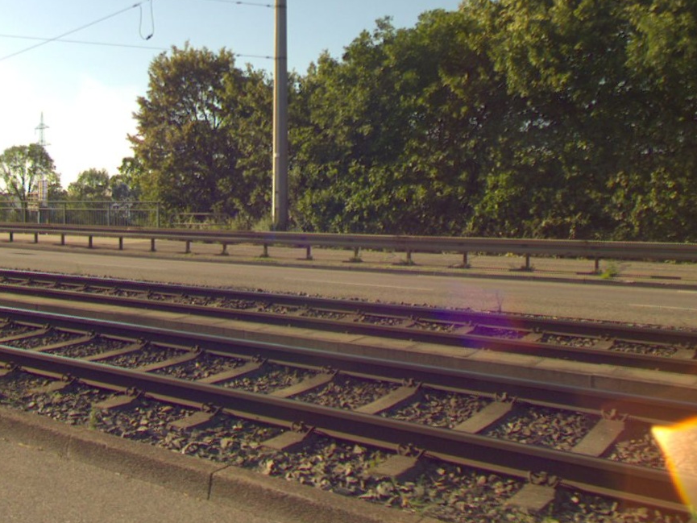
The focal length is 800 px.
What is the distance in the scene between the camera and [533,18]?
23.0 m

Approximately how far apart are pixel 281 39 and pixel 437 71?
5469 millimetres

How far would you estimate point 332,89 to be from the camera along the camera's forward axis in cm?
2674

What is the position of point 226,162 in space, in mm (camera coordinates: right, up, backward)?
(-4468, 3519, -29146)

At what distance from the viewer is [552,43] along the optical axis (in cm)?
2486

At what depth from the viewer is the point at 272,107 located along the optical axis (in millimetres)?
25633

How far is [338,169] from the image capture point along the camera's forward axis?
25001 millimetres

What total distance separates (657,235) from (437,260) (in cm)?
502

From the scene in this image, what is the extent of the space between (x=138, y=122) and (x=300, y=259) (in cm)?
1278

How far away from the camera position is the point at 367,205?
2422 cm

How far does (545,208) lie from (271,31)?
10135mm

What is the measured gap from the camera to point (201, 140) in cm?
2918

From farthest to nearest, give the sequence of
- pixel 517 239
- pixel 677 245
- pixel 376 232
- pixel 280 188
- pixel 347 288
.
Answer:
pixel 280 188 → pixel 376 232 → pixel 517 239 → pixel 677 245 → pixel 347 288

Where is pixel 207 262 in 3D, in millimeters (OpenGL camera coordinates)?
(-3770, -51, -21359)

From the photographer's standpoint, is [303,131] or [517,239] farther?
[303,131]

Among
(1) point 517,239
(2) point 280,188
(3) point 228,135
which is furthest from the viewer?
(3) point 228,135

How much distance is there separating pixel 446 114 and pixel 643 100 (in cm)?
473

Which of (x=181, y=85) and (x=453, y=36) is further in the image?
(x=181, y=85)

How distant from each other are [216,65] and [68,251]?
10.9 m

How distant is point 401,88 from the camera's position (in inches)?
928

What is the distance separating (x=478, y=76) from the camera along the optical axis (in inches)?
931

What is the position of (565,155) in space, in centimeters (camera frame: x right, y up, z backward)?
(542, 267, -2197)

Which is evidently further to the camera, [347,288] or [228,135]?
[228,135]
